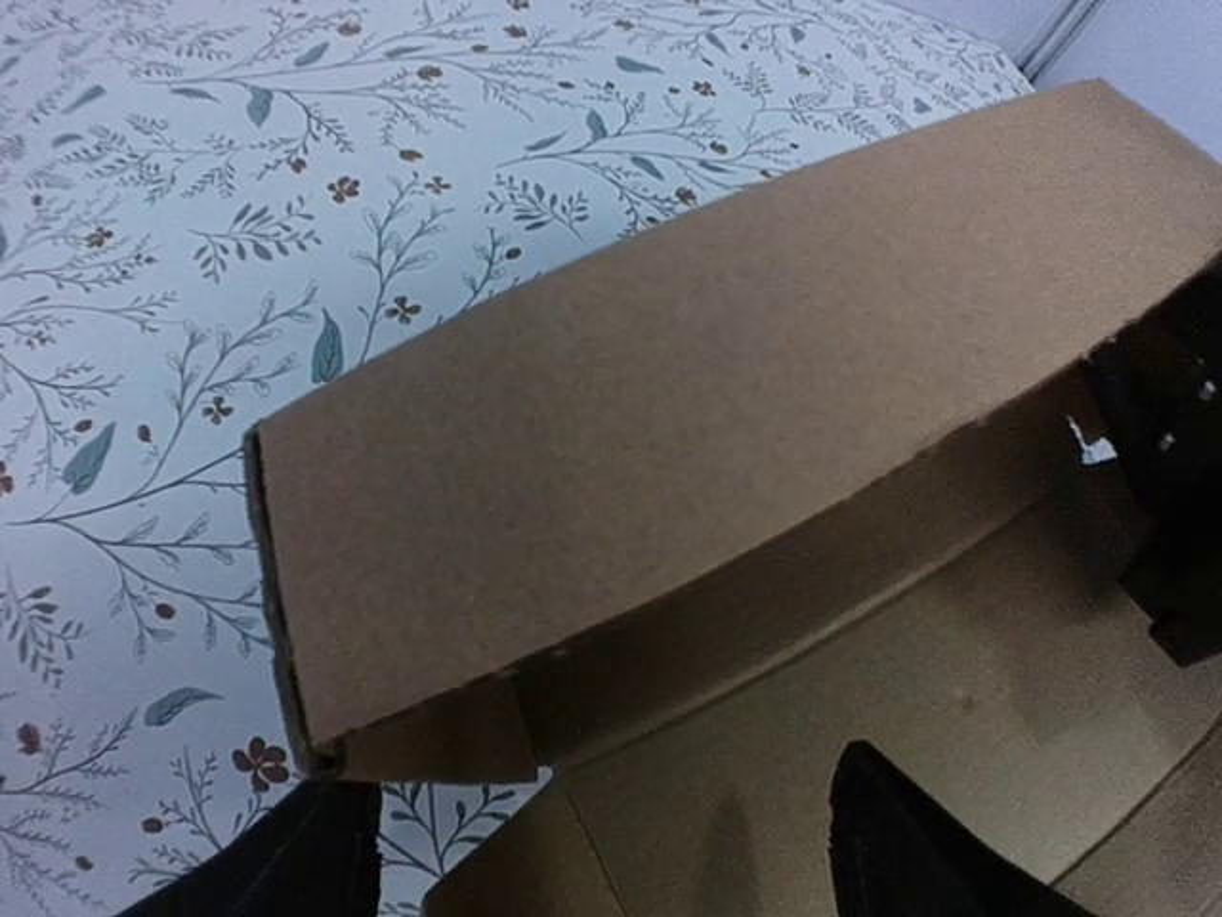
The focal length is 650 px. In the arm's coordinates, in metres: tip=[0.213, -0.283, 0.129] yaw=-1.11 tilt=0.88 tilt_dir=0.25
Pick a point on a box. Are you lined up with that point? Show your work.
Box: pixel (732, 501)
Spot straight below the gripper: (543, 760)
Offset right in the picture ~ 0.002 m
Offset up in the picture ~ 0.033 m
Picture right, in the arm's axes = (cos(yaw), sin(yaw)) = (cos(-1.11), sin(-1.11)) = (0.445, -0.896)
Picture up, in the arm's axes = (-sin(yaw), cos(yaw)) = (0.896, 0.445)
Move = offset right * picture right + offset up * picture up = 0.002 * (0.445, -0.896) + 0.033 * (0.896, 0.445) = (0.030, 0.013) m
Target = tip + move = (0.213, -0.283) + (0.030, 0.013) = (0.243, -0.270) m
Length of the move = sqrt(0.030**2 + 0.013**2) = 0.033 m
Lined up (within 0.02 m)? 0.033 >= 0.02, so no
